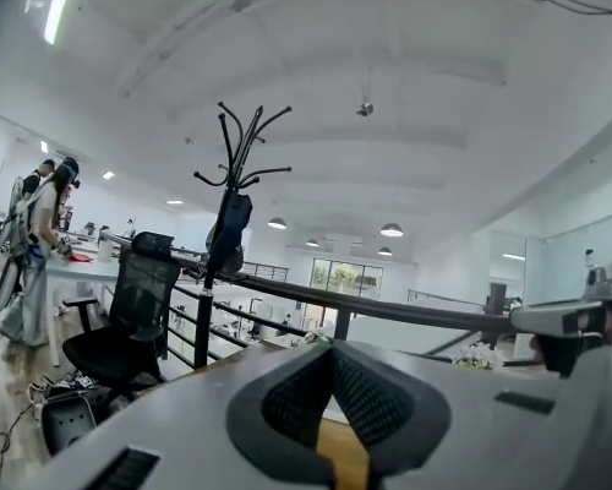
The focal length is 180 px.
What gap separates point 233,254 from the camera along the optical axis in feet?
2.01

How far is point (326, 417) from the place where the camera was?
1.176 feet

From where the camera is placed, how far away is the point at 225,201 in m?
0.60

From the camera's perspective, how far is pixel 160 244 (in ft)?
3.77

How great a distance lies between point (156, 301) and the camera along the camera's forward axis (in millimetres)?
1025

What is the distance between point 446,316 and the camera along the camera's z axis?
645 millimetres
